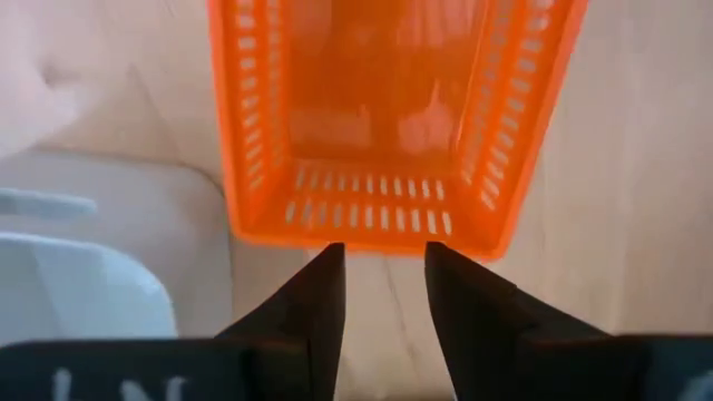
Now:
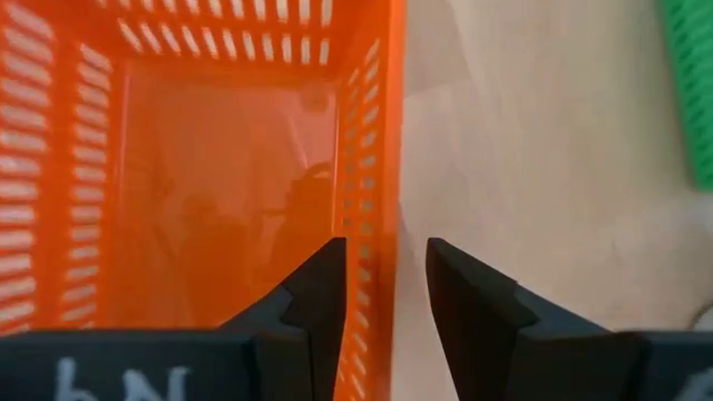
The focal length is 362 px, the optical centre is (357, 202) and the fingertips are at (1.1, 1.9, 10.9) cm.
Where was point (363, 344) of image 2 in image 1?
[498, 173]
